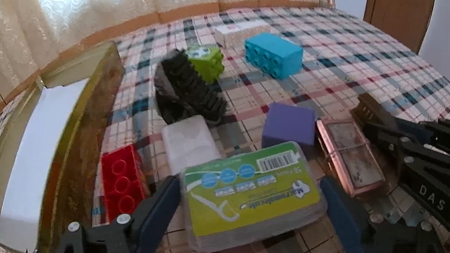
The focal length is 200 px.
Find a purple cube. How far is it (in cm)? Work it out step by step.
Position in the image: (289, 127)
Endpoints: (263, 125), (316, 134)
Size in pixels = sqrt((316 - 263)^2 + (134 - 125)^2) = 54 px
Actual size: about 4.1 cm
Distance from the camera = focal length * actual size / size in pixels = 200 * 4.1 / 54 = 15.2 cm
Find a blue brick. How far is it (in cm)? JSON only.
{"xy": [273, 59], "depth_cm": 21.0}
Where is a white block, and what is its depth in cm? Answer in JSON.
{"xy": [189, 143], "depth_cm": 13.8}
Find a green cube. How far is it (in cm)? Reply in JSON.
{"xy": [207, 63], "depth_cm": 20.2}
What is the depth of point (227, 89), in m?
0.214
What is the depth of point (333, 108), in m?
0.192
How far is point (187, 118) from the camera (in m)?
0.155
